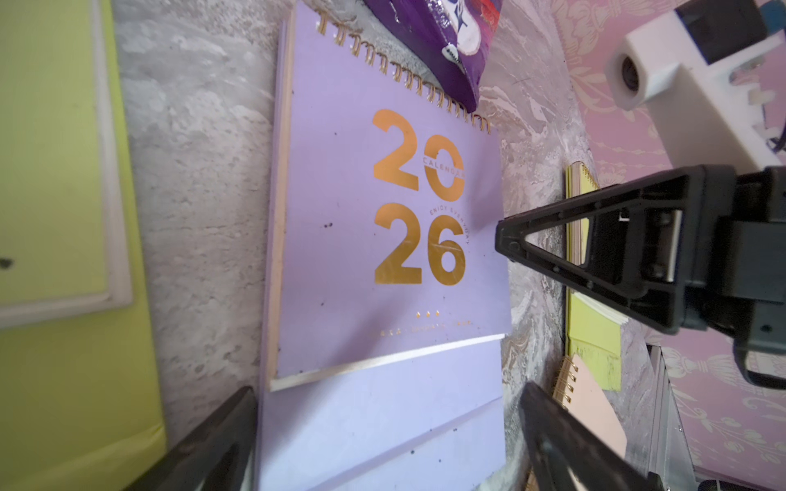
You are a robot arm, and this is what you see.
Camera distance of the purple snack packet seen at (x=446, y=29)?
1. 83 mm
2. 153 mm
2. 153 mm
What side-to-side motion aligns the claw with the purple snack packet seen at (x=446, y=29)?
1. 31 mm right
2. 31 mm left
1. 31 mm right
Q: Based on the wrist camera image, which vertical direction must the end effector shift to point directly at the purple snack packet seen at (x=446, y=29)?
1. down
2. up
2. up
